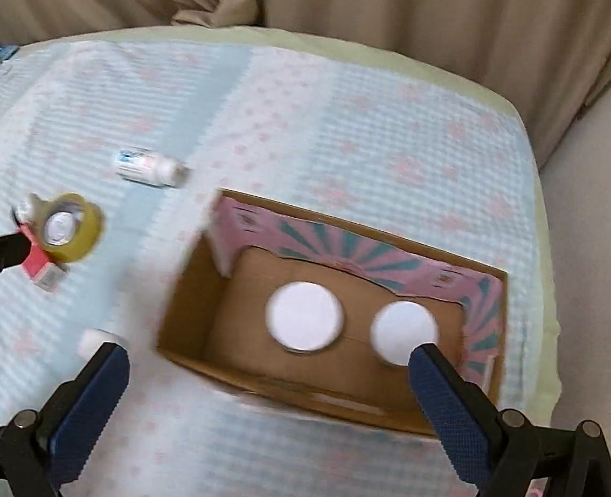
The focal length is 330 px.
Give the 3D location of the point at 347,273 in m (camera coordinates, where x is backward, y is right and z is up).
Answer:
(-0.384, 0.050, -0.029)

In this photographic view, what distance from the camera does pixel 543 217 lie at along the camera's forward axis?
18.34 inches

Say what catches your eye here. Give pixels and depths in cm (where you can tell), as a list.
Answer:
- small white bottle (148, 166): 41.1 cm
- checked cloth (321, 122): 49.8 cm
- red packet (38, 266): 33.6 cm
- small white case (93, 342)
- cardboard box (192, 332): 31.0 cm

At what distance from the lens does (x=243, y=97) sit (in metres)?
0.52

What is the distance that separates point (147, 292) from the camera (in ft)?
1.22

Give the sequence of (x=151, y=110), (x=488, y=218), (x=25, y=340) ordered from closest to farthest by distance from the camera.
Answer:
(x=25, y=340) → (x=488, y=218) → (x=151, y=110)

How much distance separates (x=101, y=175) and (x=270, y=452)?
0.46m

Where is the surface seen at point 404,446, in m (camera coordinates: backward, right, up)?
(-0.305, 0.115, -0.214)

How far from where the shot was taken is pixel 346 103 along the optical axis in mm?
522

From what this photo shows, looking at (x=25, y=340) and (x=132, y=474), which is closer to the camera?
(x=132, y=474)

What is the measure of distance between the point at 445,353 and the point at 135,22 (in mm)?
1138

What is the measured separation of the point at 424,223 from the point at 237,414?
0.33 metres

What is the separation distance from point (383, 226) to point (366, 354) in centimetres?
16.3

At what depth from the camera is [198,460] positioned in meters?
0.29

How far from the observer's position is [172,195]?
43.2cm

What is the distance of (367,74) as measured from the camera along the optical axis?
0.56 m

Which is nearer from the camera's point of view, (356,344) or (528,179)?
(356,344)

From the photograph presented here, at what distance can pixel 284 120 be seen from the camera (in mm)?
498
